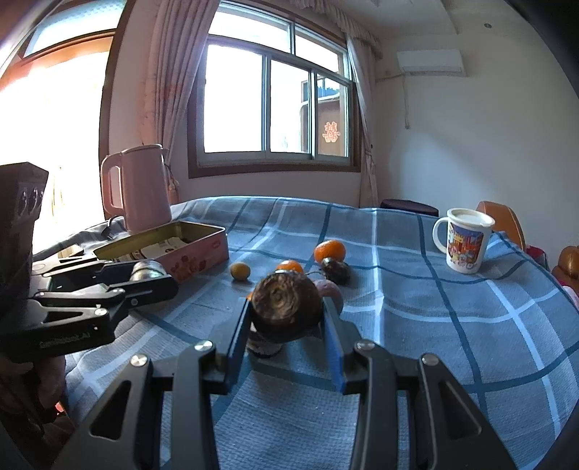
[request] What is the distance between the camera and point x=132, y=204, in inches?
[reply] Somewhere near 18.2 inches.
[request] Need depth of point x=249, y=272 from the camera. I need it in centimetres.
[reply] Point x=249, y=272 sits about 29.2 centimetres away.
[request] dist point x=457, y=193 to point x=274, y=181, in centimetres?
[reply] Roughly 192.8 centimetres in a straight line.
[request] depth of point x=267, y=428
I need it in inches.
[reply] Roughly 4.3 inches from the viewpoint.
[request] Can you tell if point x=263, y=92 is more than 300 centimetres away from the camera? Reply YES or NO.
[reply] NO
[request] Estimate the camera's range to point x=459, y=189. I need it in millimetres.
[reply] Roughly 1734 millimetres.
